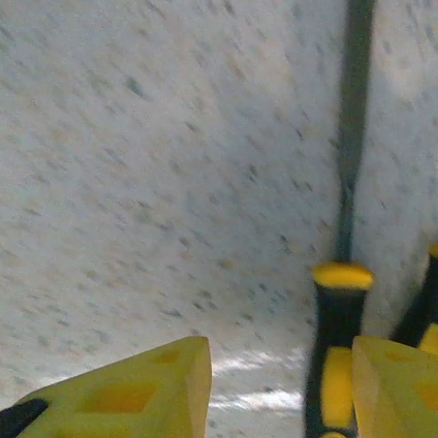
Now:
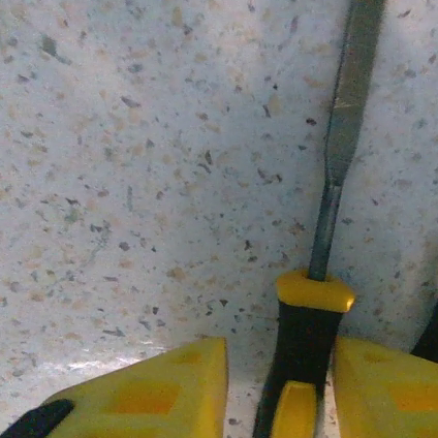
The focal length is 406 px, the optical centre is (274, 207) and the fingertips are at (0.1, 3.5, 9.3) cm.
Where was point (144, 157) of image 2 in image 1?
[202, 170]
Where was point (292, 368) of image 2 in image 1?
[331, 337]
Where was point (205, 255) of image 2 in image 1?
[249, 248]
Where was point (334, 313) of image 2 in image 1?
[360, 292]
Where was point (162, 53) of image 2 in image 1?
[219, 90]
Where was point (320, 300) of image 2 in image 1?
[348, 282]
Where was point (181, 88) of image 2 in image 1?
[233, 116]
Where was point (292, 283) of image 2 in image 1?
[325, 270]
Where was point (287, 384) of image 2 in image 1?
[329, 349]
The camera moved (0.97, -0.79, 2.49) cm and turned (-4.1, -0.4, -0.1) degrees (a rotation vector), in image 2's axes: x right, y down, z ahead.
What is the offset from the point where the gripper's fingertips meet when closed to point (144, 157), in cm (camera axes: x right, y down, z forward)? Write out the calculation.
In image 1: (202, 170)
Lens distortion: small
Without the rotation = (202, 170) rotated by (4.1, 0.4, 0.1) degrees = (204, 140)
Shift in x = 204 − 144 = 60 px
Pixels from centre = 204 − 274 = -70 px
Depth = (focal length × move right − pixels from centre × move ahead) ÷ shift = (406 × 0.97 − (-70) × 2.49) ÷ 60 = (393.82 − (-174.3)) ÷ 60 = 568.12 ÷ 60 = 9.5 cm
Right of the camera = (x − centre x) × depth ÷ focal length = (144 − 274) × 9.5 ÷ 406 = -3.0 cm
Down from the camera = (y − centre y) × depth ÷ focal length = (157 − 207) × 9.5 ÷ 406 = -1.2 cm
From the fingertips = (right, down, depth) − fingertips = (-3.0, -1.2, 9.5) − (0.1, 3.5, 9.3) = (-3.1, -4.7, 0.2) cm
Is that point where the fingertips would close? no
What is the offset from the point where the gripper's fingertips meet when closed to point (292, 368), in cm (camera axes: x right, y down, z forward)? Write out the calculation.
In image 1: (331, 337)
Lens distortion: small
Without the rotation = (331, 337) rotated by (4.1, 0.4, 0.1) degrees = (333, 306)
Shift in y = 306 − 368 = -62 px
Pixels from centre = 306 − 207 = 99 px
Depth = (focal length × move down − pixels from centre × move ahead) ÷ shift = (406 × (-0.79) − 99 × 2.49) ÷ (-62) = (-320.74 − 246.51) ÷ (-62) = -567.25 ÷ (-62) = 9.1 cm
Right of the camera = (x − centre x) × depth ÷ focal length = (292 − 274) × 9.1 ÷ 406 = 0.4 cm
Down from the camera = (y − centre y) × depth ÷ focal length = (368 − 207) × 9.1 ÷ 406 = 3.6 cm
From the fingertips = (right, down, depth) − fingertips = (0.4, 3.6, 9.1) − (0.1, 3.5, 9.3) = (0.3, 0.1, -0.2) cm
Is that point where the fingertips would close? yes
